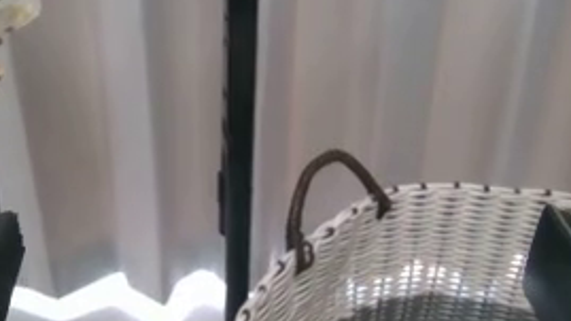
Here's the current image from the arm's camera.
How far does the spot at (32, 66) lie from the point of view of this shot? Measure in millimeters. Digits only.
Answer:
1024
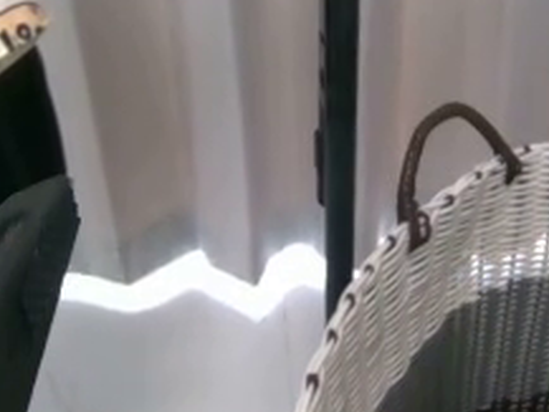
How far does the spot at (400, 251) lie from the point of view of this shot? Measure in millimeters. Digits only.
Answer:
598
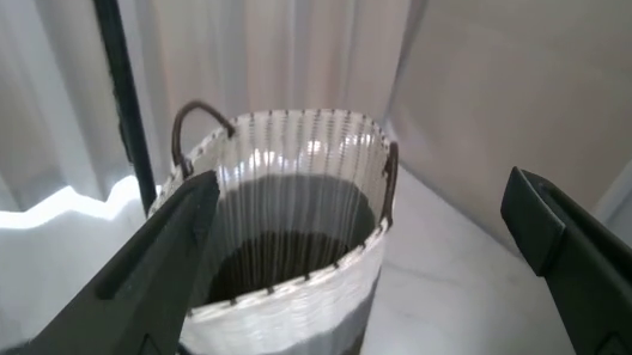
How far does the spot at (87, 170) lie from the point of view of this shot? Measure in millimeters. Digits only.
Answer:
1077
